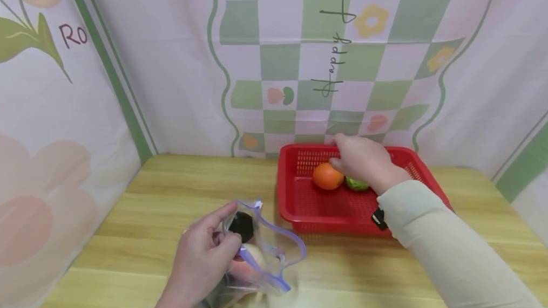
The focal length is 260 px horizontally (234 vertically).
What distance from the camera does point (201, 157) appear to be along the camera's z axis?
0.83 m

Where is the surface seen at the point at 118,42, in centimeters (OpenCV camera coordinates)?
(-34.3, -27.4, 56.7)

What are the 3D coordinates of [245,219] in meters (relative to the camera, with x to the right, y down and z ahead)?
(-0.055, 0.136, 0.480)

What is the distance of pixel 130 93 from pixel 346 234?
2.165 ft

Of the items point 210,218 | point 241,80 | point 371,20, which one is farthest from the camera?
point 241,80

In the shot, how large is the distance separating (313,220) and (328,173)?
0.15 metres

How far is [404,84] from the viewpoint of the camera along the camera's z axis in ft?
1.93

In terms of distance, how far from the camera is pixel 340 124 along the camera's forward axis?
691 mm

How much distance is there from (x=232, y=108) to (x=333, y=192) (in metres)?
0.36

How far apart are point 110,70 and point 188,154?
0.33 m

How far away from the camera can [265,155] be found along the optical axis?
31.64 inches

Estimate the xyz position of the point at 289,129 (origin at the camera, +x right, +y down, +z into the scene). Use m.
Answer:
(0.043, -0.075, 0.712)

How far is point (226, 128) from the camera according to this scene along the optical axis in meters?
0.74

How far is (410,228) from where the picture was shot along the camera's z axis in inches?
13.36

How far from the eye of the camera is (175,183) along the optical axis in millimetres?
715

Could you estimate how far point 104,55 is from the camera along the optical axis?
585 millimetres

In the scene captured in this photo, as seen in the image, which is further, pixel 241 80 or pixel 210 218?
pixel 241 80

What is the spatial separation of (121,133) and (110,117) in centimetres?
6.5

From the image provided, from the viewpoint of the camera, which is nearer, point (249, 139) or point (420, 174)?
point (420, 174)

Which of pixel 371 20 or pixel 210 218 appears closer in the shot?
pixel 210 218

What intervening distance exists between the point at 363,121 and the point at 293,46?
0.28 meters

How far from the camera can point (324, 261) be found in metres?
0.53

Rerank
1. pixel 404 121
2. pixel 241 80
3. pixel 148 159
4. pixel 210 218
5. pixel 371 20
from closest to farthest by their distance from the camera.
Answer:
pixel 210 218
pixel 371 20
pixel 241 80
pixel 404 121
pixel 148 159
